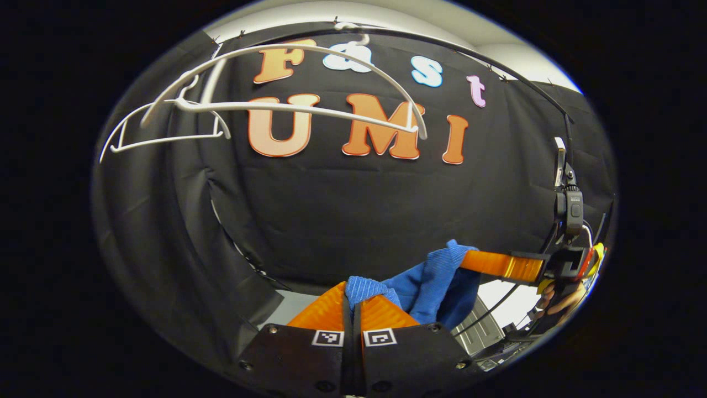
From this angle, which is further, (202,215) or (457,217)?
(457,217)

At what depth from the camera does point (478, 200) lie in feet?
2.614

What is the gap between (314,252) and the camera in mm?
906

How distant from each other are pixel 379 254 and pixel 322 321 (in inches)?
36.48

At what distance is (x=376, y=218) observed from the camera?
84.6 cm

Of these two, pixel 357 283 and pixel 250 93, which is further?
pixel 250 93

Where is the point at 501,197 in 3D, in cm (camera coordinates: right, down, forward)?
(87.0, -3.2, 76.6)

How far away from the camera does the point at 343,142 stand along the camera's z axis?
0.683m

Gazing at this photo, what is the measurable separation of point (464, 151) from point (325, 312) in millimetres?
913

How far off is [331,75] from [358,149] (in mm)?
396

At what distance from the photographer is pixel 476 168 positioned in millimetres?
740

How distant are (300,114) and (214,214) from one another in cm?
66.3

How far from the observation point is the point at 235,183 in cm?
71.0

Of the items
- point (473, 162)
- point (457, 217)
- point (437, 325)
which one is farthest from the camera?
point (457, 217)

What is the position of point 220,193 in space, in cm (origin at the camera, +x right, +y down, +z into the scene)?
(-63.4, -4.4, 67.2)

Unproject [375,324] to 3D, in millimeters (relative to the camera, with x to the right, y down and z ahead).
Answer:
(13, 79, 76)

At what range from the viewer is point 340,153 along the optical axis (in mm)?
702

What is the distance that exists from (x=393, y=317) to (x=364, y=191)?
0.710 meters

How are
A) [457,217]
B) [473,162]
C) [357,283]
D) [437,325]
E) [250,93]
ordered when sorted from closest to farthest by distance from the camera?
[437,325]
[357,283]
[250,93]
[473,162]
[457,217]

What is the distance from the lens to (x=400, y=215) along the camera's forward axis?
85.2 cm

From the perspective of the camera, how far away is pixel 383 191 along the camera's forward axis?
0.788 meters

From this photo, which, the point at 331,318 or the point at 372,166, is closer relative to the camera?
the point at 331,318

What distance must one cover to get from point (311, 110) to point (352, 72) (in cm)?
64.7
